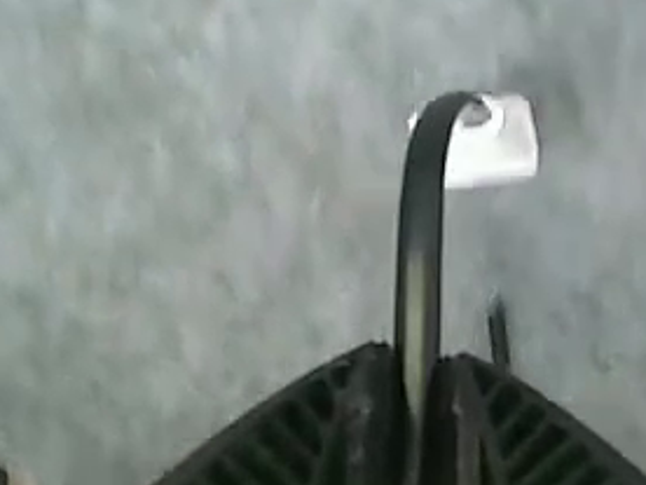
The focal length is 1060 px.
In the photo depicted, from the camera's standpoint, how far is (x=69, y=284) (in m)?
0.244

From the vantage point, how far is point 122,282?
24.3cm

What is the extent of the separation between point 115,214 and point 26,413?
0.191 feet

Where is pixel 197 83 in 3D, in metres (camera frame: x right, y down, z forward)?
(-0.025, -0.032, 0.220)

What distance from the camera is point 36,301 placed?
247mm

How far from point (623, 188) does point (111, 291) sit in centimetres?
11.5

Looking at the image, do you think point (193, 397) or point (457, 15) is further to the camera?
point (193, 397)

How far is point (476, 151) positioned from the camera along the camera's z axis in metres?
0.215

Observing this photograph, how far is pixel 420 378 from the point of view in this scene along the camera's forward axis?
0.430 feet

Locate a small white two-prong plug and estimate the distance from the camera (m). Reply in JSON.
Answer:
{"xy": [490, 141], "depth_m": 0.214}

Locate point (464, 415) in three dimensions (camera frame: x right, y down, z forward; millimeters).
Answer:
(16, 20, 119)

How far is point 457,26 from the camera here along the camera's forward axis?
209 millimetres

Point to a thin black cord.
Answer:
[420, 240]

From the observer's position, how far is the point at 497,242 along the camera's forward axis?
229 mm

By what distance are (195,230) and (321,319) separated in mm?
34

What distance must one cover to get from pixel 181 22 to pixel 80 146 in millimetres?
35

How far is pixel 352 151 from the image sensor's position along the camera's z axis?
0.223m

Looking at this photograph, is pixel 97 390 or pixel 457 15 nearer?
pixel 457 15
